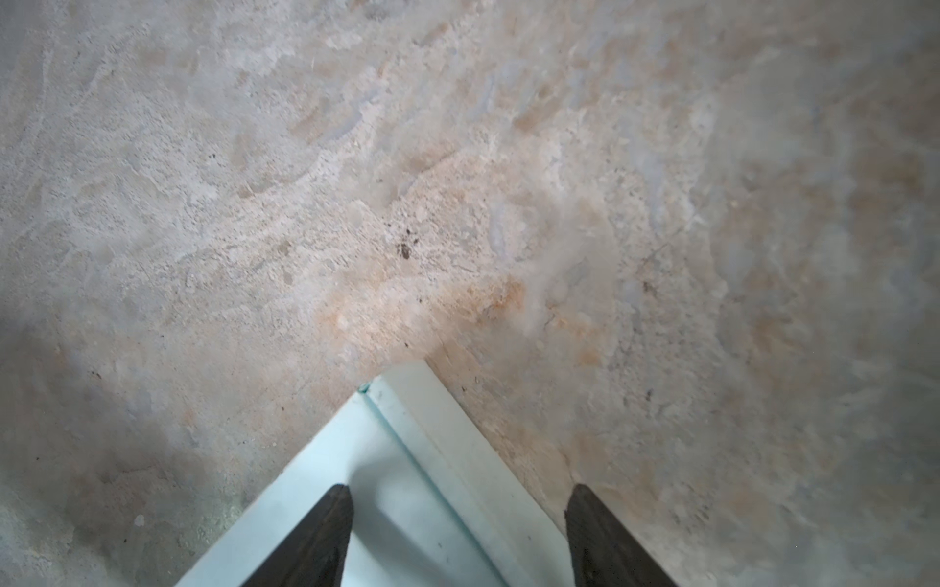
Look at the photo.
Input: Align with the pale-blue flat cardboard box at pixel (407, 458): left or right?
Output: left
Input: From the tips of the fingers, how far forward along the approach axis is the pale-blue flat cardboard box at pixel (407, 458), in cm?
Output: 0.5 centimetres
